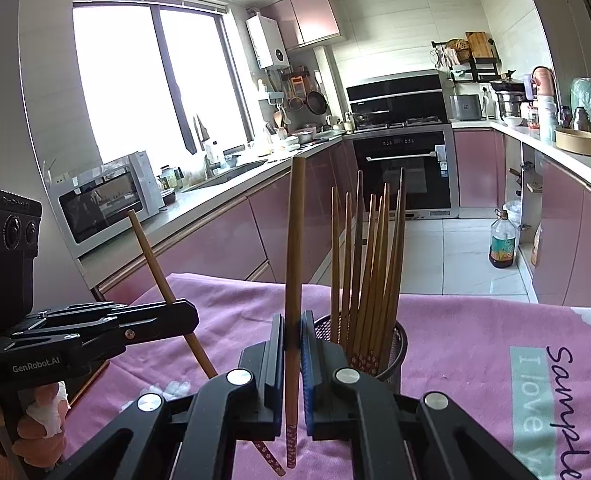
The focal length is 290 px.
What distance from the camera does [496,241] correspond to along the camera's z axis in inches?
54.36

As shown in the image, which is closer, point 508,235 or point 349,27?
point 508,235

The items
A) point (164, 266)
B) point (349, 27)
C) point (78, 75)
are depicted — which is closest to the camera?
point (164, 266)

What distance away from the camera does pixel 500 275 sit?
134.6cm

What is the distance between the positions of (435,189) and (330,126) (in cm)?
112.4

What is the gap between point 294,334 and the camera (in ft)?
0.355

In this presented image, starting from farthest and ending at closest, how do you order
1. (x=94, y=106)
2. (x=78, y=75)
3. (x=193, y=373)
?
(x=94, y=106) > (x=78, y=75) > (x=193, y=373)

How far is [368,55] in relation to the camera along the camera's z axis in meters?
2.283

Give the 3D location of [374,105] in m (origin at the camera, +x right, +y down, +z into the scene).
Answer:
(0.719, -1.230, 2.345)

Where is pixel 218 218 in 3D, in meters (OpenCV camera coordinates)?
(-0.280, -0.079, 1.014)

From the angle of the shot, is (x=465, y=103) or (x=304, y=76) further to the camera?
(x=304, y=76)

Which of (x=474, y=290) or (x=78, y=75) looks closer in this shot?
(x=78, y=75)

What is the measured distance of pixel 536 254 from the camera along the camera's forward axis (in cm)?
108.0

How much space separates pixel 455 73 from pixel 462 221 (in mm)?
1352

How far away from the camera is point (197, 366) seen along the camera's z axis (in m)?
0.345

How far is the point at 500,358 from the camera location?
231mm

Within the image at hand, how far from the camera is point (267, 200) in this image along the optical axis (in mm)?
1301

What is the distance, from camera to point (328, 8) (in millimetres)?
1954

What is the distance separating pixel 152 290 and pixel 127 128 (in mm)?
1228

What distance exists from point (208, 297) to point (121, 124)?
134.6 centimetres

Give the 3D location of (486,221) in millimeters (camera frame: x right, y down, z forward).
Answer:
(1534, -165, 1942)

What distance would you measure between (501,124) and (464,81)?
882 mm

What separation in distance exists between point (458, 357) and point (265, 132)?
2.239 meters
